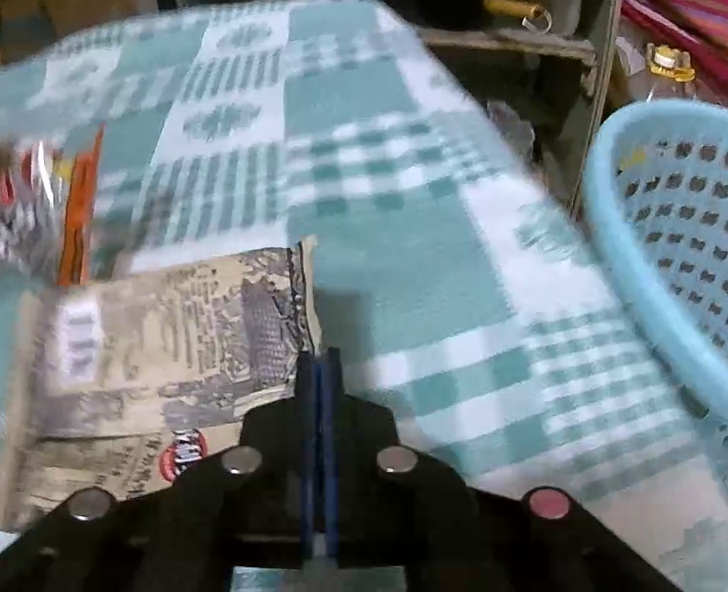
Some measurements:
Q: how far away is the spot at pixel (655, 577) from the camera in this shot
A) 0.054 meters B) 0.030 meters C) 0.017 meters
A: A) 0.054 meters
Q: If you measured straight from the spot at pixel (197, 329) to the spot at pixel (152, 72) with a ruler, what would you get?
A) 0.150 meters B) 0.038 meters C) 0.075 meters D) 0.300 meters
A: D) 0.300 meters
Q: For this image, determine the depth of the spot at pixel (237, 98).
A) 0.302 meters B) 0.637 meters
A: A) 0.302 meters
